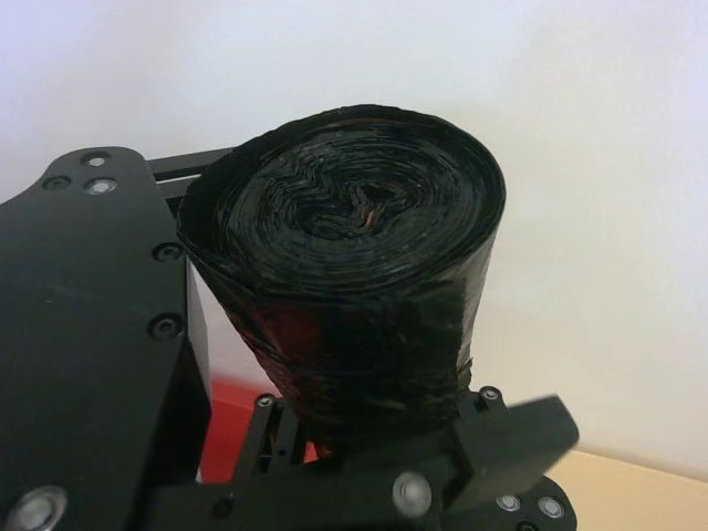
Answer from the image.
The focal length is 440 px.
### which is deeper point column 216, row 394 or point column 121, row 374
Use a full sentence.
Of the two, point column 216, row 394 and point column 121, row 374, the farther is point column 216, row 394.

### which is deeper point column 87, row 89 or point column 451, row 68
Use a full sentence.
Of the two, point column 87, row 89 and point column 451, row 68, the farther is point column 87, row 89.

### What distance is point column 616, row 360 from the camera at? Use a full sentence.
The z-distance from the camera to point column 616, row 360 is 23.6 cm.

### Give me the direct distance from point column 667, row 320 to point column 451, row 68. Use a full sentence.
A string stretched from point column 667, row 320 to point column 451, row 68 would measure 16.5 cm.

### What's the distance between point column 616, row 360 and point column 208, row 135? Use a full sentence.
The distance separating point column 616, row 360 and point column 208, row 135 is roughly 25.3 cm.

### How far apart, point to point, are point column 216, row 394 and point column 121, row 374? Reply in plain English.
Straight-line distance, point column 216, row 394 to point column 121, row 374: 22.1 cm.

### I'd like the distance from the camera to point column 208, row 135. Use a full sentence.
The camera sees point column 208, row 135 at a depth of 23.3 cm.

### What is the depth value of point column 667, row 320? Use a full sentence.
The z-distance from the camera to point column 667, row 320 is 21.7 cm.

